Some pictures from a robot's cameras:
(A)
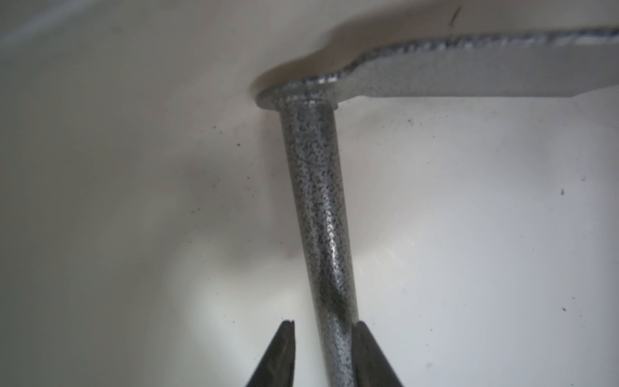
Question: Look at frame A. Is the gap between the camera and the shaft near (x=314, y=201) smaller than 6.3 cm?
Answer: No

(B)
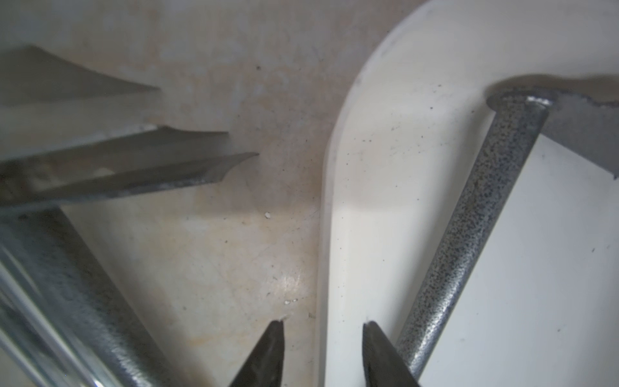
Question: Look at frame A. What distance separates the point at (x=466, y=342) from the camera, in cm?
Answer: 12.7 cm

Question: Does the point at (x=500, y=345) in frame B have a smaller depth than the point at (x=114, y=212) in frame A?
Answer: No

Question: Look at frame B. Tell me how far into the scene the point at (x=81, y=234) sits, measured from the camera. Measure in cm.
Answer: 13.5 cm

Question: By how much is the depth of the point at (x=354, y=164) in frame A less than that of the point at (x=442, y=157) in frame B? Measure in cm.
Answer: 2.2 cm

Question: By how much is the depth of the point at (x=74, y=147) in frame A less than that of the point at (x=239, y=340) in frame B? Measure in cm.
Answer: 5.0 cm

